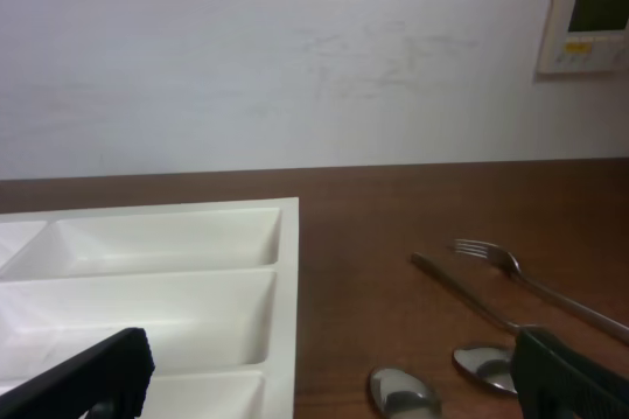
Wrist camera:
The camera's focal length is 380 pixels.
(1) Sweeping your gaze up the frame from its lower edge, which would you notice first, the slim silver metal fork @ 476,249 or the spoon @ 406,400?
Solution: the spoon
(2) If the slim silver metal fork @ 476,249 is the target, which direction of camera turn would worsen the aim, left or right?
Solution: left
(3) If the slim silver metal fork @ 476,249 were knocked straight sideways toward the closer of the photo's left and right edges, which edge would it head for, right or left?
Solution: right
